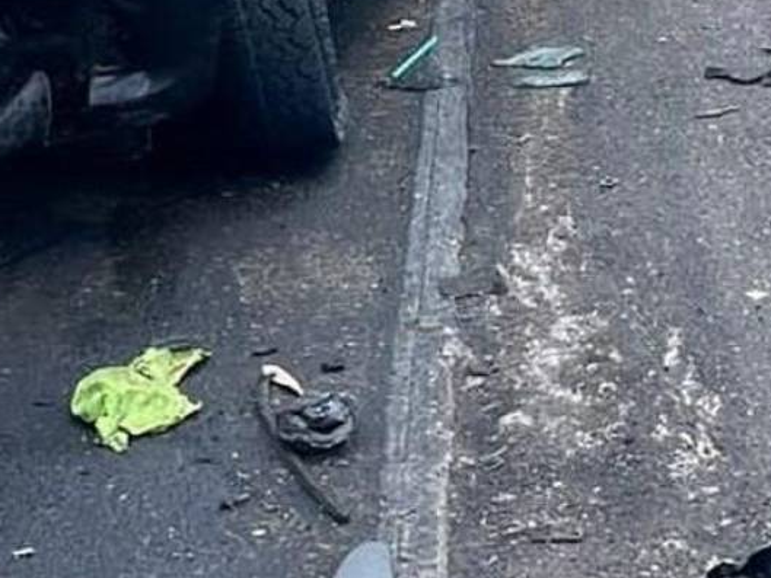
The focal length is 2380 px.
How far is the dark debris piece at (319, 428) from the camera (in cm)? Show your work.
Endpoints: (271, 424), (355, 424)
Actual span ≈ 14.2 cm
Apparent span = 355 − 271 = 84 px
Depth = focal length × actual span / apparent span = 2380 × 14.2 / 84 = 402.3 cm
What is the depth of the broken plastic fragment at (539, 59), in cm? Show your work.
Endpoints: (493, 60), (583, 57)
Actual span ≈ 22.2 cm
Apparent span = √((583 − 493)² + (60 − 57)²) = 90 px
Depth = focal length × actual span / apparent span = 2380 × 22.2 / 90 = 587.1 cm
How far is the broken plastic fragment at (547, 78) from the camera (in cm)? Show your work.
Endpoints: (514, 81), (589, 77)
Actual span ≈ 18.2 cm
Apparent span = √((589 − 514)² + (81 − 77)²) = 75 px
Depth = focal length × actual span / apparent span = 2380 × 18.2 / 75 = 577.5 cm
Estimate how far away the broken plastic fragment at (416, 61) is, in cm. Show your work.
Endpoints: (385, 86), (438, 36)
Actual span ≈ 17.7 cm
Apparent span = √((438 − 385)² + (86 − 36)²) = 73 px
Depth = focal length × actual span / apparent span = 2380 × 17.7 / 73 = 577.1 cm
